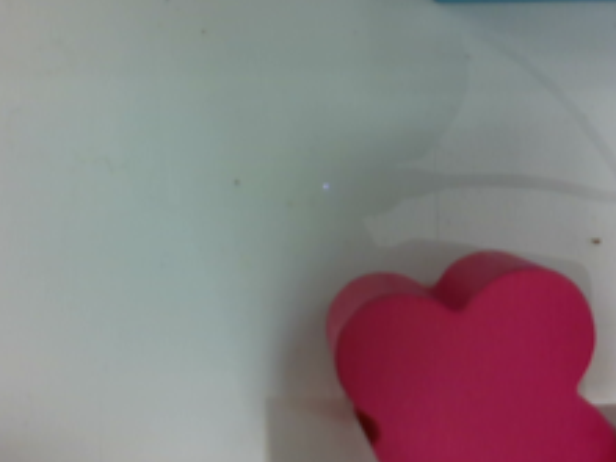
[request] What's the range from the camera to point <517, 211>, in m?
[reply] 0.166
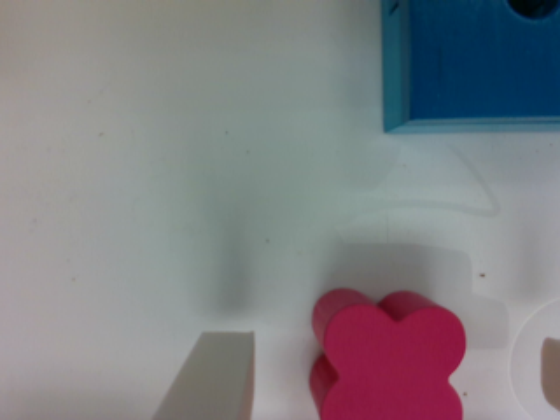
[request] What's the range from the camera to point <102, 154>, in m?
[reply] 0.167
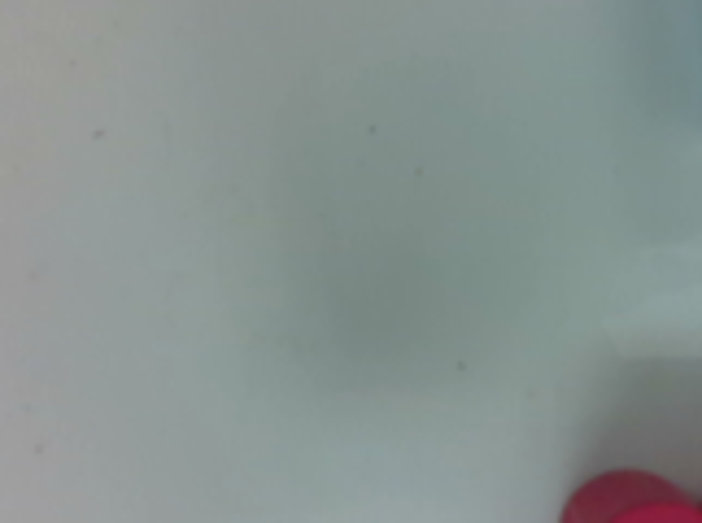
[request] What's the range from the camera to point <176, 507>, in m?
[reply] 0.194
